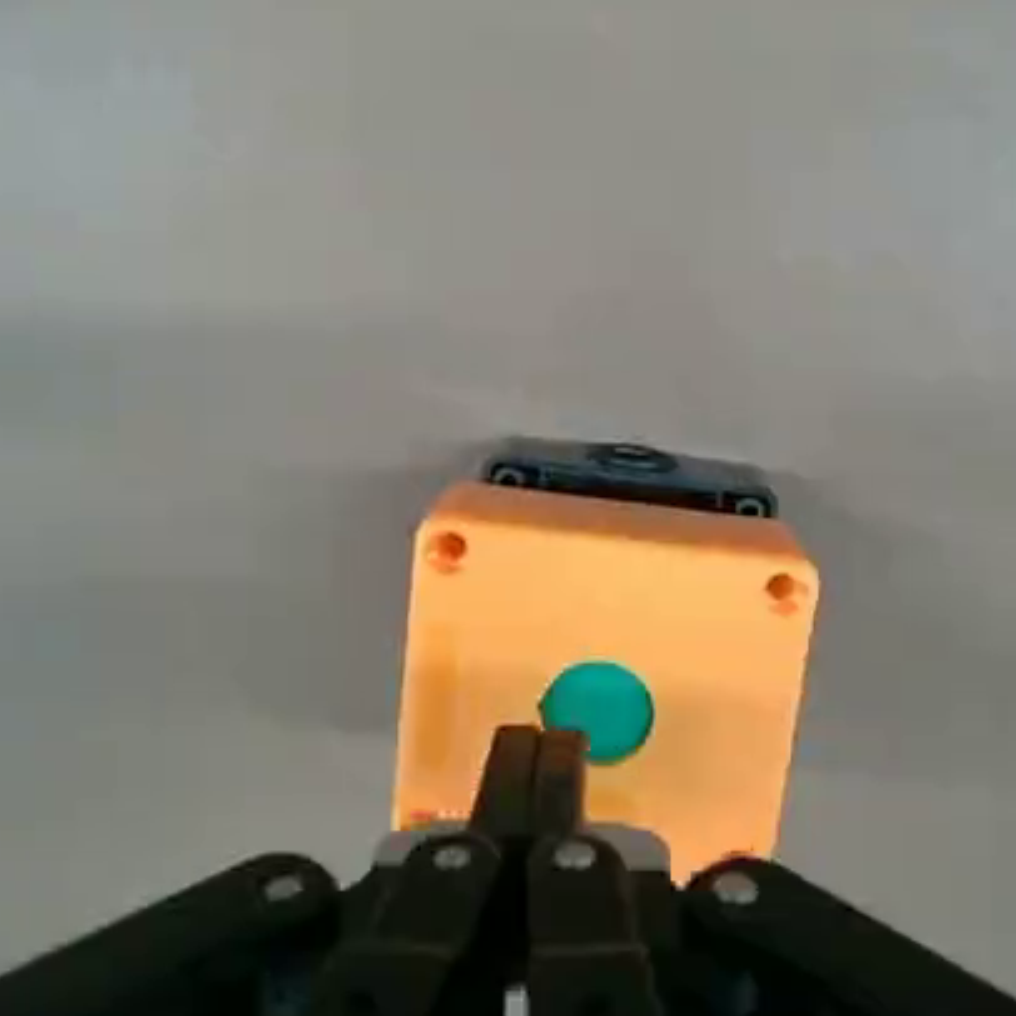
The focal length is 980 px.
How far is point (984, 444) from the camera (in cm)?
25.5
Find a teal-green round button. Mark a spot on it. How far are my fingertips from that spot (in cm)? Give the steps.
Where the fingertips would meet: pixel (543, 779), depth ~ 15.6 cm
Teal-green round button: pixel (599, 699), depth ~ 19.1 cm
Ahead = object depth - fingertip depth = 19.1 - 15.6 = 3.5 cm
Right of the fingertips ~ 0.9 cm
Down from the fingertips ~ -0.5 cm
Distance = sqrt(ahead**2 + right**2 + down**2) = sqrt(3.5**2 + 0.9**2 + (-0.5)**2) = 3.6 cm
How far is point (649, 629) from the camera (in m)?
0.189
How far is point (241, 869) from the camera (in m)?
0.104
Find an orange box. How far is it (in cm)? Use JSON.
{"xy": [531, 581], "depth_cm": 18.8}
